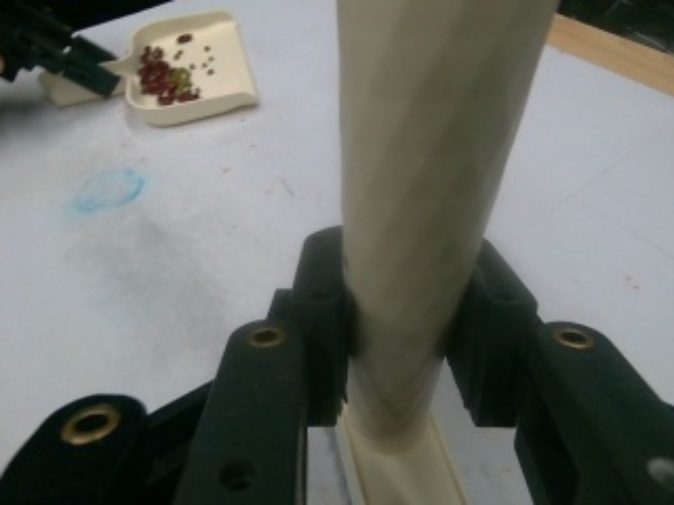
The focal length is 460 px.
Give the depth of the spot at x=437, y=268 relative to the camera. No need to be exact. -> 3 inches
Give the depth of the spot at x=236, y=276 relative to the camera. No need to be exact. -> 11 inches
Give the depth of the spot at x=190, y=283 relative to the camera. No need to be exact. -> 11 inches
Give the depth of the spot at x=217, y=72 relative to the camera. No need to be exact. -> 17 inches
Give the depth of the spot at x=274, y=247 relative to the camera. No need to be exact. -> 11 inches
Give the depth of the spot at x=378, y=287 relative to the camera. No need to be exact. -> 3 inches
